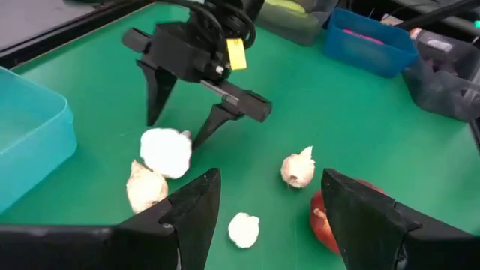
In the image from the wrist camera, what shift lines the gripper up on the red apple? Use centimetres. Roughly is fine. Right 7 centimeters; down 11 centimeters.
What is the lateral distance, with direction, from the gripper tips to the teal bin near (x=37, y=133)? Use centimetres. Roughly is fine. Left 20 centimeters.
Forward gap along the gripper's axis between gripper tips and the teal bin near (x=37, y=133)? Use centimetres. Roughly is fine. 11 centimeters.
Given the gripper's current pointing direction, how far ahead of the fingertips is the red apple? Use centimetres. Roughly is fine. 11 centimeters.
